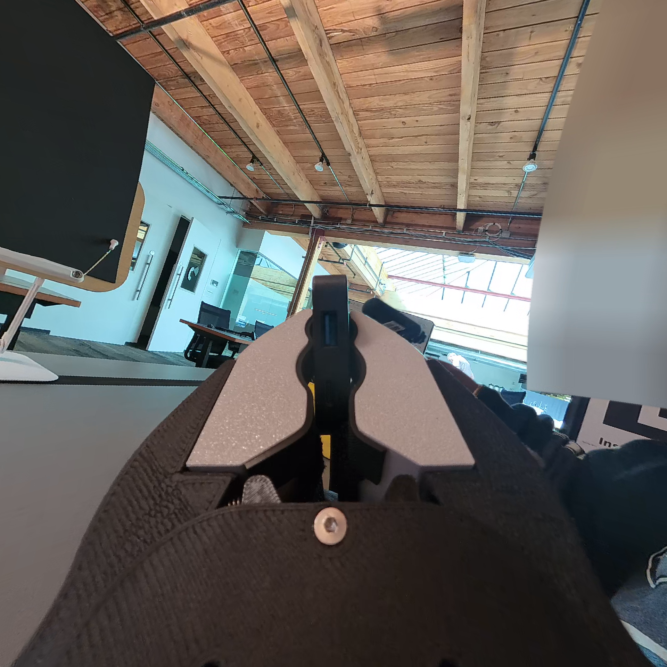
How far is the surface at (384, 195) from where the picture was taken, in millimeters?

4416 mm.

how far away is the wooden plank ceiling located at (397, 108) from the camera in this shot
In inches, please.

113.2 in.

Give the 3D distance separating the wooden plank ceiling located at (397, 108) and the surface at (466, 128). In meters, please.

0.795 m.

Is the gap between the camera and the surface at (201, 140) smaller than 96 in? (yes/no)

No.

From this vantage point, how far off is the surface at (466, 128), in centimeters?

252.4 cm.

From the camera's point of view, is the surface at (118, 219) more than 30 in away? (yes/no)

No.

